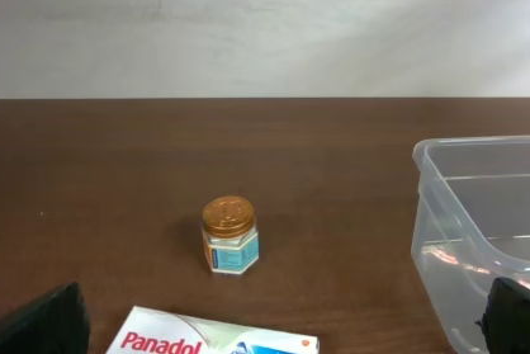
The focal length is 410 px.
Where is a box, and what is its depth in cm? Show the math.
Position in the image: (171, 348)
Endpoints: (110, 345), (317, 345)
Apparent span = 317 - 110 = 207 px
Real span ≈ 12.2 cm
Distance = focal length · real span / apparent span = 410 · 12.2 / 207 = 24.2 cm
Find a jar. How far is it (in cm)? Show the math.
Position in the image: (228, 213)
Endpoints: (230, 196), (230, 273)
Apparent span = 273 - 196 = 77 px
Real span ≈ 6.0 cm
Distance = focal length · real span / apparent span = 410 · 6.0 / 77 = 31.9 cm
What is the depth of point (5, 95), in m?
0.62
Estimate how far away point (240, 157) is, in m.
0.48
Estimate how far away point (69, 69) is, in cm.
60.0
